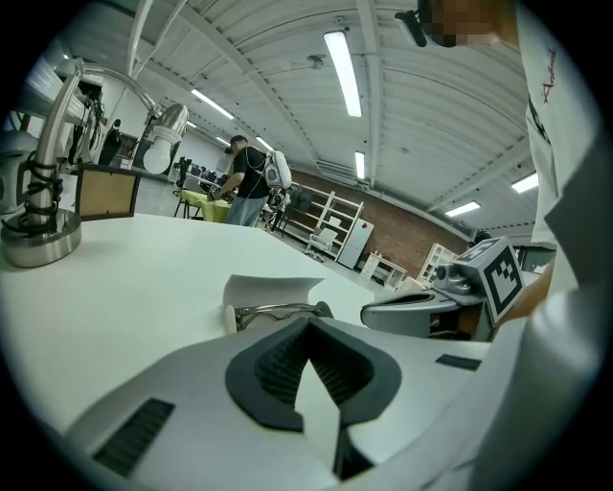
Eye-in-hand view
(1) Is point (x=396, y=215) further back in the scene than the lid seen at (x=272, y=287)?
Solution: Yes
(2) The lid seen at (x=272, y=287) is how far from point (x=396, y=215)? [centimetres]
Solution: 507cm
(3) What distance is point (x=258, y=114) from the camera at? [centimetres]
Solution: 286cm
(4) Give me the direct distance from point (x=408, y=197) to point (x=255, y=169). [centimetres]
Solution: 475cm
